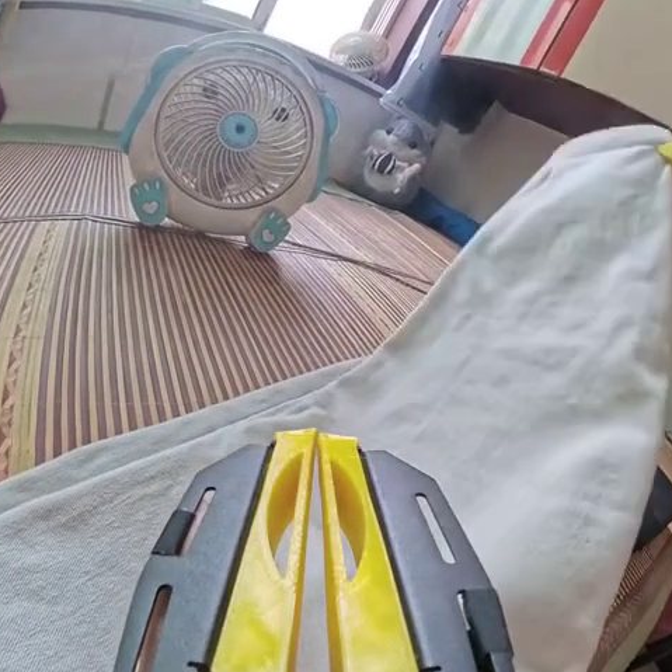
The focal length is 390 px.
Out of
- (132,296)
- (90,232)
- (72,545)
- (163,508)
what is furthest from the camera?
(90,232)

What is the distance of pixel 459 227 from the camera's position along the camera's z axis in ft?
5.63

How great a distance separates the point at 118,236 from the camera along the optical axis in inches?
20.59

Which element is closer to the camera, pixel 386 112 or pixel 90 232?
pixel 90 232

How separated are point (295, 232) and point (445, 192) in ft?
4.47

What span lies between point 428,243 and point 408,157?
60.1 cm

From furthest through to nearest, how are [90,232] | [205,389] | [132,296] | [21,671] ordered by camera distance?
[90,232] > [132,296] > [205,389] > [21,671]

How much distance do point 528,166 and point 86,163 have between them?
1715 millimetres

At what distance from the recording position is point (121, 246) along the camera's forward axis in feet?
1.64

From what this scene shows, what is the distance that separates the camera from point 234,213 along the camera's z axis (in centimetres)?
62.2

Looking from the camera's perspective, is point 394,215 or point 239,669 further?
point 394,215

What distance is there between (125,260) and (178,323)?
6.11 inches

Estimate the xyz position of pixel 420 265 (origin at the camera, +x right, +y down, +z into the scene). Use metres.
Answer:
(0.223, -0.194, 1.070)

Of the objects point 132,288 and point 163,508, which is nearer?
point 163,508

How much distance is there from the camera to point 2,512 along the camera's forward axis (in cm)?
14.8

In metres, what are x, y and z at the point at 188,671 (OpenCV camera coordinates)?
(-0.025, 0.053, 0.046)

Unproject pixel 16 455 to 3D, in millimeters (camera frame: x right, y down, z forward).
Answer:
(-211, 62, 199)

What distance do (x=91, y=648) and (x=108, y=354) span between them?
24.8cm

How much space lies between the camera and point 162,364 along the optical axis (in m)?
0.34

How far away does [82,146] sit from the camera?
3.349ft

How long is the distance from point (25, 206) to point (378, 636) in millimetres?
752

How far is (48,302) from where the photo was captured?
1.110 feet

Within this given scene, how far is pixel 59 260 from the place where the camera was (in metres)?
0.41
